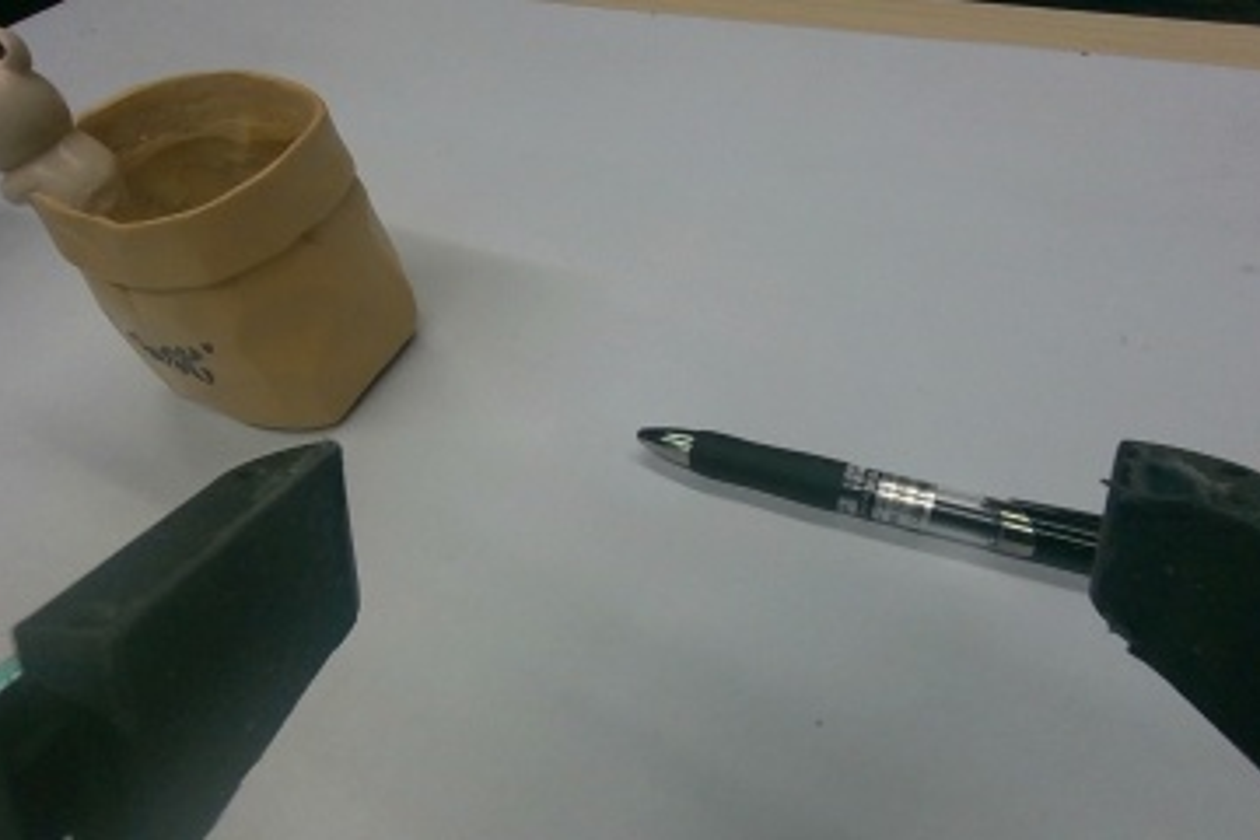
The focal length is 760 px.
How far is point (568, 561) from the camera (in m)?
0.186
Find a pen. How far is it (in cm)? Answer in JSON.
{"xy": [1034, 533], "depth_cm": 16.6}
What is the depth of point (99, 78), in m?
0.409
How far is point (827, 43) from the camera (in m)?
0.342
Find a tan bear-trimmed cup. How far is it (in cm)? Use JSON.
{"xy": [239, 271], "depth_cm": 17.9}
